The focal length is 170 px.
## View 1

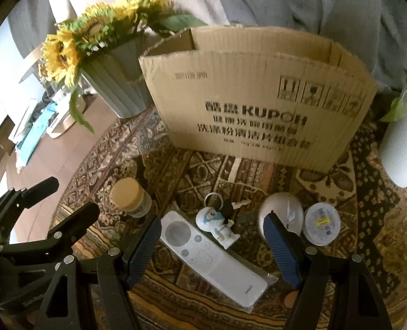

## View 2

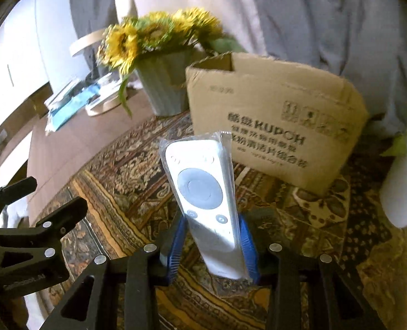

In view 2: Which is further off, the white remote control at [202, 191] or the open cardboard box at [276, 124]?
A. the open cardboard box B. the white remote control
A. the open cardboard box
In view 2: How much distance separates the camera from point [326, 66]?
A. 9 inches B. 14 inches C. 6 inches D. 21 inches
A. 9 inches
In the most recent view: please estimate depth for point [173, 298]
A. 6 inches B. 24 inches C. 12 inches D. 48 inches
A. 6 inches
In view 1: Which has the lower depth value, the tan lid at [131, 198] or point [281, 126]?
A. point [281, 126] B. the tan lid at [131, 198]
A. point [281, 126]
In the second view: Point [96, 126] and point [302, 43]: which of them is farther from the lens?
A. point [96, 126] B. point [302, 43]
A. point [96, 126]
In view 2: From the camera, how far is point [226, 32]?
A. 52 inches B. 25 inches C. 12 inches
C. 12 inches
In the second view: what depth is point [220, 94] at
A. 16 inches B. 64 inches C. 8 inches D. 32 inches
C. 8 inches
